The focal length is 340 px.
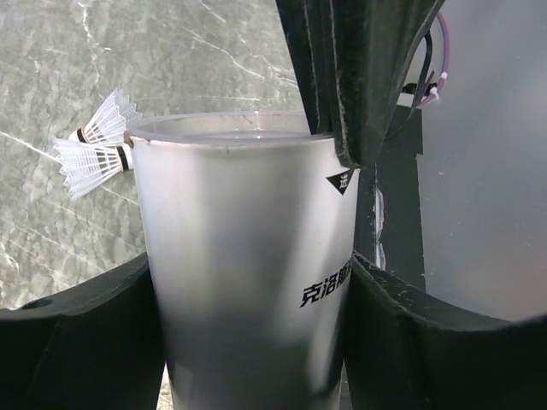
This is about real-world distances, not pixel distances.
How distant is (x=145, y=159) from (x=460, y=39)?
546mm

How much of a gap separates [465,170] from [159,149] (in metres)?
0.425

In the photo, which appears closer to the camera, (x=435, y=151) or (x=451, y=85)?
(x=435, y=151)

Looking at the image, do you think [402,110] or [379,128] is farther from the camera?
[402,110]

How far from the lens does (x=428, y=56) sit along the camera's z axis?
44.8 cm

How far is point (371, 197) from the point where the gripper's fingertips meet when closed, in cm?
26.5

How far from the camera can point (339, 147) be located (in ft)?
0.245

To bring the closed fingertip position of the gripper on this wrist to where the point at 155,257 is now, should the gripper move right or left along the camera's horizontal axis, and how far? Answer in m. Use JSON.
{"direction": "left", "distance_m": 0.025}

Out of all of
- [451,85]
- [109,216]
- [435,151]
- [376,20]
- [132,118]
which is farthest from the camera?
[451,85]

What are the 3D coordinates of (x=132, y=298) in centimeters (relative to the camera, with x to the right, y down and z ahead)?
(-3.8, 2.5, 9.1)

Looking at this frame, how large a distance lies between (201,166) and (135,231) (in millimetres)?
311

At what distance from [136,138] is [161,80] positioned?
0.379 metres

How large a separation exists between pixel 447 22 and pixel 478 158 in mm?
220

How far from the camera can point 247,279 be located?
0.078 meters

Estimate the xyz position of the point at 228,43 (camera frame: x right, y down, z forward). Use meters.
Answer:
(-0.058, -0.216, 0.439)

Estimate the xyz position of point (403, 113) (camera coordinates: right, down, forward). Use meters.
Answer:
(0.167, -0.120, 0.423)

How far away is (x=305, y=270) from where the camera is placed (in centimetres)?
8.2

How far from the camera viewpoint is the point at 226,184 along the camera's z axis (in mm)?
71

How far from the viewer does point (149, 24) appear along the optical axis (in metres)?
0.438

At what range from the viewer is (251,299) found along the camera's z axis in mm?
80

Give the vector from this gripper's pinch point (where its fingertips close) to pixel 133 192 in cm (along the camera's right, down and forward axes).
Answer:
(-14.6, -3.4, 21.6)

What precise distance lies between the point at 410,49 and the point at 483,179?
400 mm

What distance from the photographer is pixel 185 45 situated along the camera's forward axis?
0.433m

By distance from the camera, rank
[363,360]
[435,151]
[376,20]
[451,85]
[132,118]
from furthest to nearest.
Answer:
[451,85] → [435,151] → [132,118] → [363,360] → [376,20]

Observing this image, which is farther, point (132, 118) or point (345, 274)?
point (132, 118)

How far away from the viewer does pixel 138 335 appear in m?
0.094

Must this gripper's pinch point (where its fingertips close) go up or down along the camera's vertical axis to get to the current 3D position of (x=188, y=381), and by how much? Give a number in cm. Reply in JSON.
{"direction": "down", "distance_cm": 3.3}
